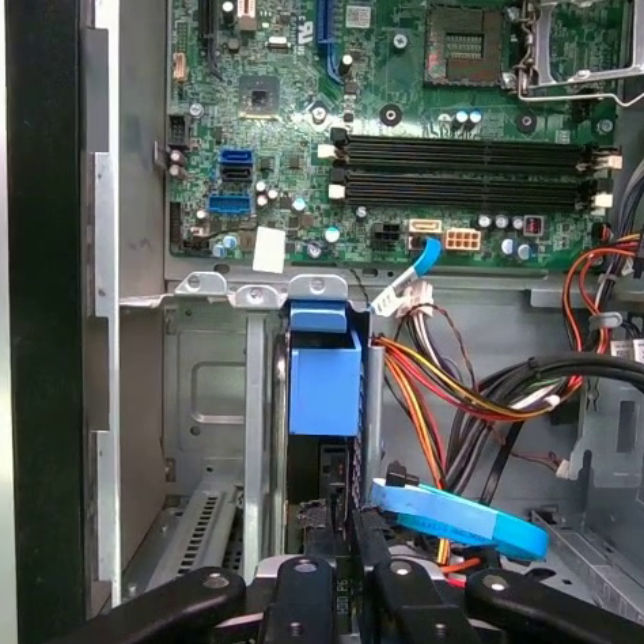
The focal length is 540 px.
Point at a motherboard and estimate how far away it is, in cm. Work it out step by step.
Position in the image: (359, 128)
Edges: (167, 131), (612, 135)
Apparent span = √((612 − 167)² + (135 − 131)²) = 445 px
True span ≈ 24.5 cm
Depth = focal length × true span / apparent span = 540 × 24.5 / 445 = 29.7 cm
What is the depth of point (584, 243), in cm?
30.3
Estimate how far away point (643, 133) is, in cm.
30.8
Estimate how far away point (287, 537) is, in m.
0.172
